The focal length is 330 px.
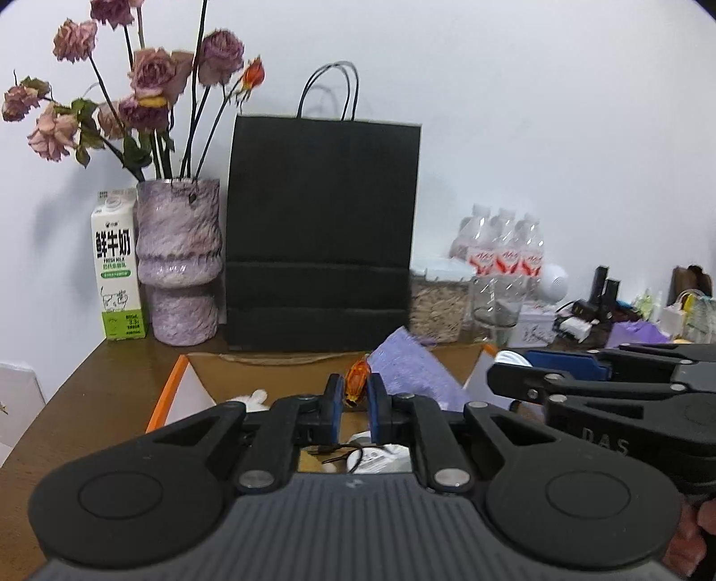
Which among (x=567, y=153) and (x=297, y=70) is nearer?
(x=297, y=70)

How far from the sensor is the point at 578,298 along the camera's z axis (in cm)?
69.8

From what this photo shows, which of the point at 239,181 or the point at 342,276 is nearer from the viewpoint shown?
the point at 239,181

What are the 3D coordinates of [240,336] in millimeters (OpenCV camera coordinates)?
(-163, 53, 454)

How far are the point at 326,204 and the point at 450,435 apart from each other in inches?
15.40

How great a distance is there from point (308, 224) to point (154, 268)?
8.73 inches

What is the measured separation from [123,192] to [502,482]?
0.555 metres

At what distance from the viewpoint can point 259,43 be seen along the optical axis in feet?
1.373

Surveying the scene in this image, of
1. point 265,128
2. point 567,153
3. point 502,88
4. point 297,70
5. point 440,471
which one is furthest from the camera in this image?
point 567,153

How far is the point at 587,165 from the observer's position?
0.585 m

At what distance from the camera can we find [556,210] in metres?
0.609

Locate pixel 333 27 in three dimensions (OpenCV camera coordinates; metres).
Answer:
(-0.037, -0.460, 0.428)

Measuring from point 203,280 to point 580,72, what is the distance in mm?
887

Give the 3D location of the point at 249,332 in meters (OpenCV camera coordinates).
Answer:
(-0.149, 0.047, 0.455)

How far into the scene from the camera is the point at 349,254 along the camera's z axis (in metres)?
0.453

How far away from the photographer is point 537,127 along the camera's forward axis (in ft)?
1.777

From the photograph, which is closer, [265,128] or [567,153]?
[265,128]

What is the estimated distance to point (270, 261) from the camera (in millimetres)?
438

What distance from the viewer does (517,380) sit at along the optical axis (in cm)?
15.8

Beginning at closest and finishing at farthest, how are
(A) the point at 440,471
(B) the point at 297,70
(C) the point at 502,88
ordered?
(A) the point at 440,471, (B) the point at 297,70, (C) the point at 502,88

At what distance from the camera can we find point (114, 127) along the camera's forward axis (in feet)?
1.104

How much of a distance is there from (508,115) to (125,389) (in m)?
0.768

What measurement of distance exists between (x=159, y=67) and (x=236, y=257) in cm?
26.6
